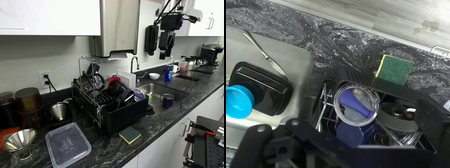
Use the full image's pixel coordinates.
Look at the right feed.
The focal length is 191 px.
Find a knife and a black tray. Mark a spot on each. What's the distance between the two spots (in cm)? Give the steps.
Knife: at (263, 53), depth ≈ 63.9 cm
Black tray: at (267, 84), depth ≈ 63.9 cm
Gap in the image plane ≈ 10.5 cm
Depth gap = 63.9 - 63.9 = 0.0 cm
Straight-line distance = sqrt(gap in the image plane^2 + depth gap^2) = sqrt(10.5^2 + 0.0^2) = 10.5 cm
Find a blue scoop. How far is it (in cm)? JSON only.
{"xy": [236, 101], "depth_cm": 64.5}
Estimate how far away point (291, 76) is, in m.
0.673
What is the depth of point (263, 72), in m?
0.651
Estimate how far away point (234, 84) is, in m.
0.647
